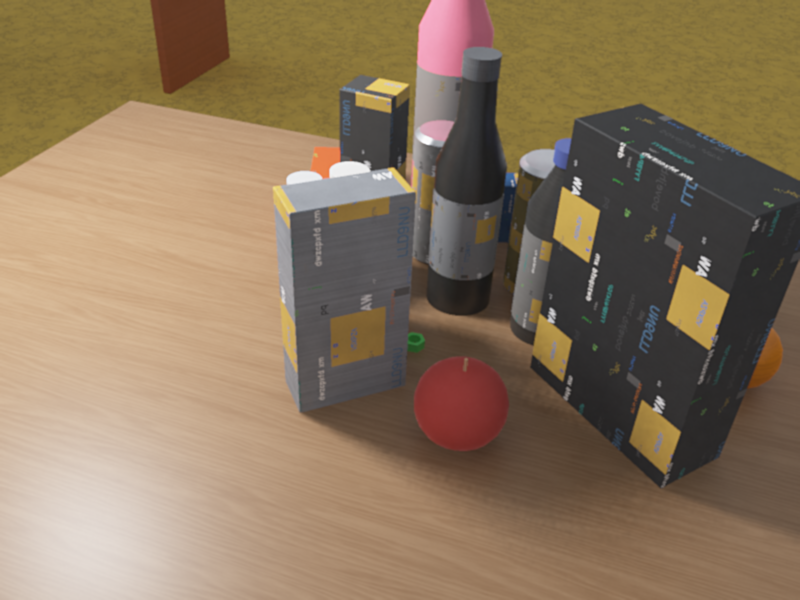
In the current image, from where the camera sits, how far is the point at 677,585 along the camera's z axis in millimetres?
495

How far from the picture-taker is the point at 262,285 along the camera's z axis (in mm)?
740

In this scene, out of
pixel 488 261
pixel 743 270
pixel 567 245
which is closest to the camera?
pixel 743 270

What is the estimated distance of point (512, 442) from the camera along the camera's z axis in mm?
589

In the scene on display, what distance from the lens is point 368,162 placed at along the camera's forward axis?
0.665m

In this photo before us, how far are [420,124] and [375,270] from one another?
329mm

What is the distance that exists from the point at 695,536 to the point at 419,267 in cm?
36.2

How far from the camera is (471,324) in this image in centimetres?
70.4

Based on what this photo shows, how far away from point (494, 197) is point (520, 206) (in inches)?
1.85

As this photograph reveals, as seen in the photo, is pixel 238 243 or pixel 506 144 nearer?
pixel 238 243

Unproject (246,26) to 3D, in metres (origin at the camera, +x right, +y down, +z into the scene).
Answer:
(-0.696, -1.239, 3.551)

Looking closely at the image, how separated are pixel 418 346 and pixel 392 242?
145 millimetres

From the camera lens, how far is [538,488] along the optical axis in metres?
0.554

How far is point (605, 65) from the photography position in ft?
10.872

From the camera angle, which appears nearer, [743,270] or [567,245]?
[743,270]

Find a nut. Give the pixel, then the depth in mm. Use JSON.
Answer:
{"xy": [417, 344], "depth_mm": 665}

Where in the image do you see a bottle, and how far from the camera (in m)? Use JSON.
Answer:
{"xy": [468, 193], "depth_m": 0.640}

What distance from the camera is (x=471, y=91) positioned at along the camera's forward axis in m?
0.606

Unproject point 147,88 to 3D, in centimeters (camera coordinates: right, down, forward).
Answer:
(-94.0, -78.7, 291.6)
